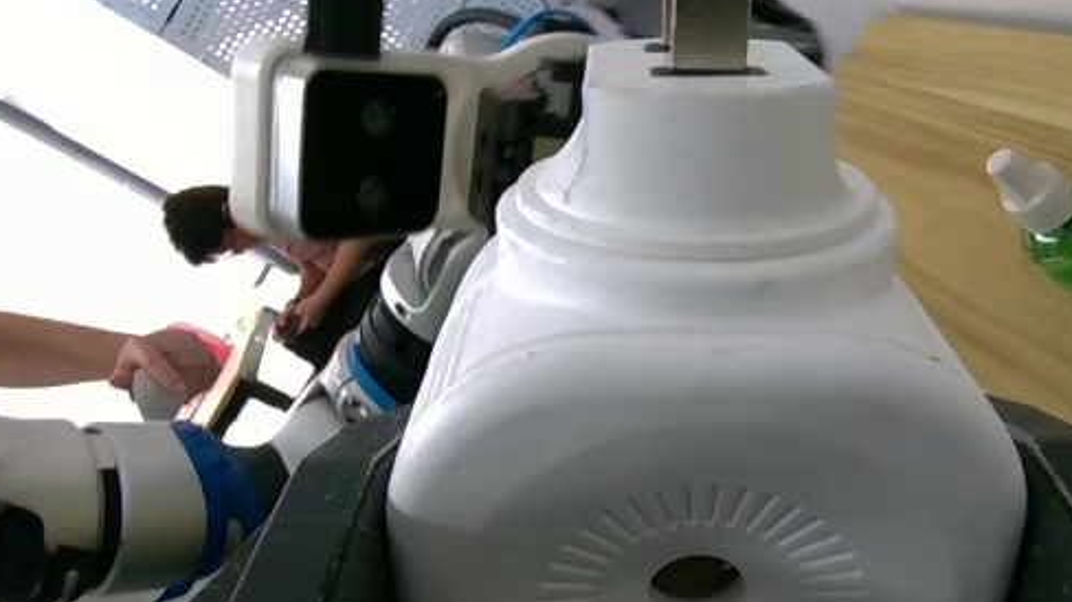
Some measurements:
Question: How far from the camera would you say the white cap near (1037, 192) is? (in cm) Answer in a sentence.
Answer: Looking through the camera, the white cap near (1037, 192) is about 38.3 cm away.

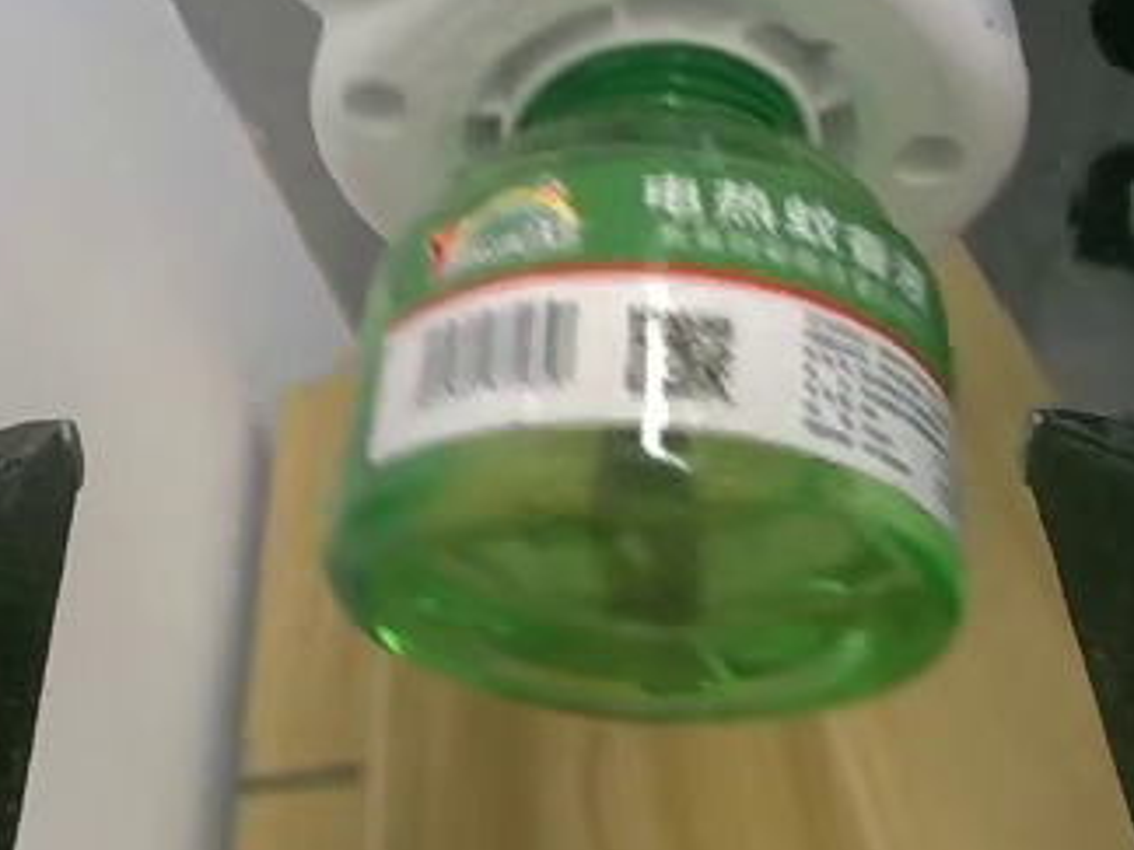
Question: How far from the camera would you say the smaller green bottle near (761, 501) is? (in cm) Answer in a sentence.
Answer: Looking through the camera, the smaller green bottle near (761, 501) is about 8.5 cm away.

